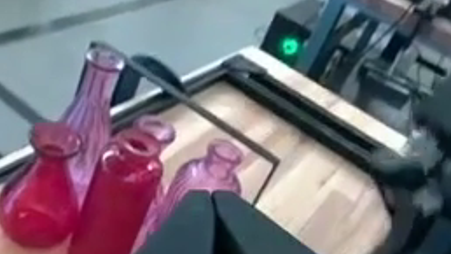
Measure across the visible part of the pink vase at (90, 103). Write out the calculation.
True size ≈ 12.0 cm
Endpoints: (75, 185), (100, 49)
Apparent size = √((100 − 75)² + (185 − 49)²) = 138 px
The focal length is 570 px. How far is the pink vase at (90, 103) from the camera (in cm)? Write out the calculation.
Depth = focal length × true size ÷ apparent size = 570 × 12.0 ÷ 138 = 49.6 cm
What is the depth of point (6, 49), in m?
2.414
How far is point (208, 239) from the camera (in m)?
0.082
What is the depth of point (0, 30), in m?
2.531
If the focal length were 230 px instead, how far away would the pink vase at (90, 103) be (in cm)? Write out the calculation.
Depth = focal length × true size ÷ apparent size = 230 × 12.0 ÷ 138 = 20.0 cm
